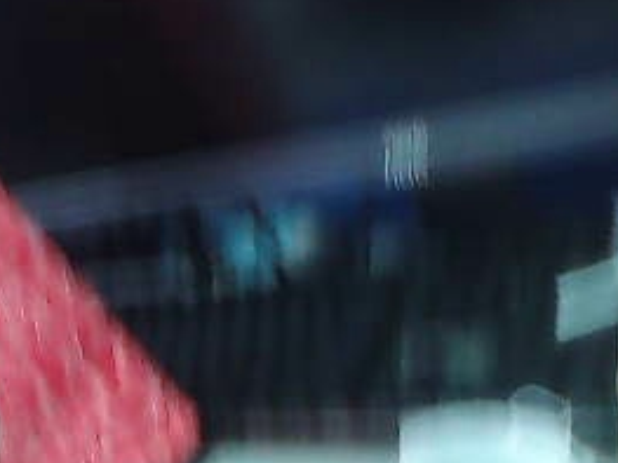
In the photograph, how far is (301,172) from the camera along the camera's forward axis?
56.7 centimetres

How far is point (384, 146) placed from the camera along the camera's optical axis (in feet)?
1.784

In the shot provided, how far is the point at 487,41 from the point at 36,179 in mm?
277

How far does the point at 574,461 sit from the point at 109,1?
318 mm

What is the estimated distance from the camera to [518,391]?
1.651 feet

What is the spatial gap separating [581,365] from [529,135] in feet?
0.366

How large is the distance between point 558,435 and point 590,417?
0.016 meters

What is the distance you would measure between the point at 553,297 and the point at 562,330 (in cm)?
3.3

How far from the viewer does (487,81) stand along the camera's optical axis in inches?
20.07

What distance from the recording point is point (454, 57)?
1.666 ft

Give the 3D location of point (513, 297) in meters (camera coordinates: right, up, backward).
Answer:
(0.108, -0.035, -0.574)

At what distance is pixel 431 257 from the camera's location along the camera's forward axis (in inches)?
25.20

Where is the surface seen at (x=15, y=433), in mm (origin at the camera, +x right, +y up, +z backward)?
(-134, -93, -479)

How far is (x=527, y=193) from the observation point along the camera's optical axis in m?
0.665

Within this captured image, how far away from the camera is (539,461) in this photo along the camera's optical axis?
0.481m

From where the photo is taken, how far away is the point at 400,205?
69.8cm

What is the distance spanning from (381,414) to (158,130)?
7.67 inches

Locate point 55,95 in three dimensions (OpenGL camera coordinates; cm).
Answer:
(-14.0, 7.5, -58.8)
